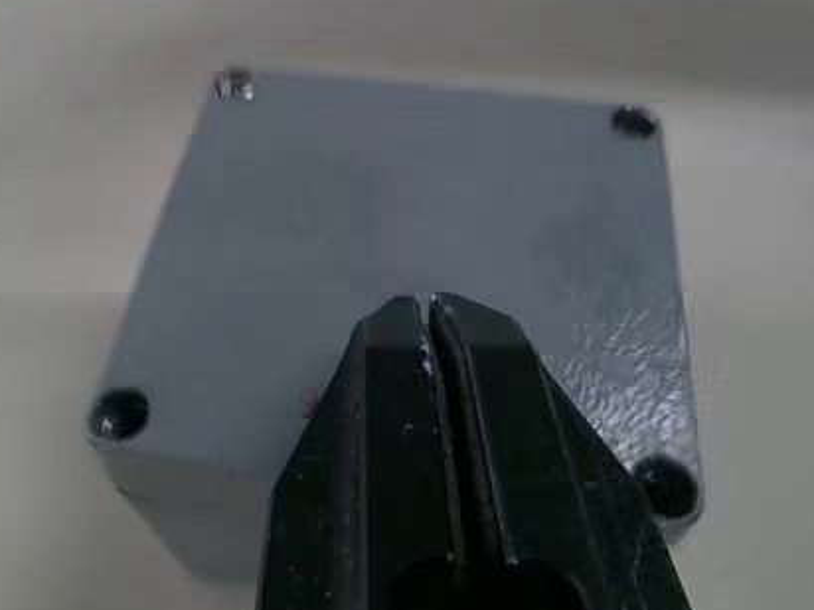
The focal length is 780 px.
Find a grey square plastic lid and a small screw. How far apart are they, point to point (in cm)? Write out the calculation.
Grey square plastic lid: pixel (330, 196), depth ≈ 11.8 cm
Small screw: pixel (637, 123), depth ≈ 13.1 cm
Offset across the image ≈ 5.3 cm
Depth offset = 13.1 − 11.8 = 1.3 cm
Total distance = √(offset across the image² + depth offset²) = √(5.3² + 1.3²) = 5.5 cm
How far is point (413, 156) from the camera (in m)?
0.122
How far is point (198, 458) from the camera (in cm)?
9.7
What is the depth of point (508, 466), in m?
0.065
